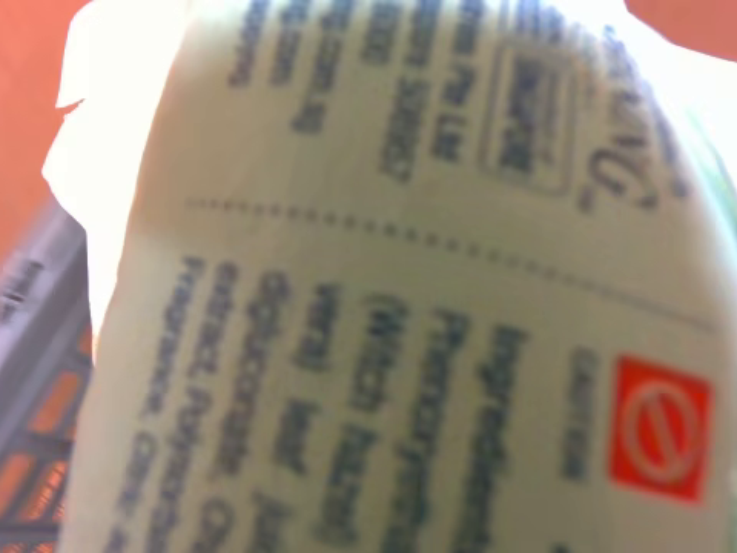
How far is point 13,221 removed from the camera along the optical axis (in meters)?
0.335

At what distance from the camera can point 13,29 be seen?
1.006 feet

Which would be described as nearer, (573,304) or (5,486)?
(573,304)

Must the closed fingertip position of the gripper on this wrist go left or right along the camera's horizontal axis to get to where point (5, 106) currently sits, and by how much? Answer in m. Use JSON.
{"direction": "left", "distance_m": 0.235}

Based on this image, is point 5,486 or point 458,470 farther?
point 5,486

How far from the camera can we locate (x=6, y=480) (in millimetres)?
187

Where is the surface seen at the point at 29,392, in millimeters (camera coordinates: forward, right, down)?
(188, -137, 47)

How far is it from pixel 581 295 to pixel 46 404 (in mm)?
216

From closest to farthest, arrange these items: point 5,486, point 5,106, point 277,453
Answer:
1. point 277,453
2. point 5,486
3. point 5,106

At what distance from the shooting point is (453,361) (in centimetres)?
5.7

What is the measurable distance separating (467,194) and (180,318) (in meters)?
0.038

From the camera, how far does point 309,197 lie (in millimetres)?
59

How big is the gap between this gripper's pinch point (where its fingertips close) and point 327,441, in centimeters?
4.4

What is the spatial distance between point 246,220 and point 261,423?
2.4 cm

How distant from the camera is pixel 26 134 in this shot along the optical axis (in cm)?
33.2

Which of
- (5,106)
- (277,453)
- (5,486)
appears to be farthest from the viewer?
(5,106)

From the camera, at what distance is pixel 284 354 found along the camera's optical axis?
0.056 meters

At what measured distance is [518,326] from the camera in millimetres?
59

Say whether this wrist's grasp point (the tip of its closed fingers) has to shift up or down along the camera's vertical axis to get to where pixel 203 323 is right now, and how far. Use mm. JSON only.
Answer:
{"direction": "up", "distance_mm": 28}

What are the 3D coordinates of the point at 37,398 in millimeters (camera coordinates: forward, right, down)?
(192, -136, 50)

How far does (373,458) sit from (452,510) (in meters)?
0.010

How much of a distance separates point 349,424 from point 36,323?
0.184m

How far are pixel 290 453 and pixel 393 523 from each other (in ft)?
0.044

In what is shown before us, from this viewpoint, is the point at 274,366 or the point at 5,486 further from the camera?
the point at 5,486

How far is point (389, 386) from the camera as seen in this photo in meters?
0.056

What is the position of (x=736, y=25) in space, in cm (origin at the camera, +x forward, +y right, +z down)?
(32.3, 22.3, -15.3)

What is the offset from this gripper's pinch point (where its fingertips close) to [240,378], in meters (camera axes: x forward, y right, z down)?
(-0.039, -0.005, -0.022)
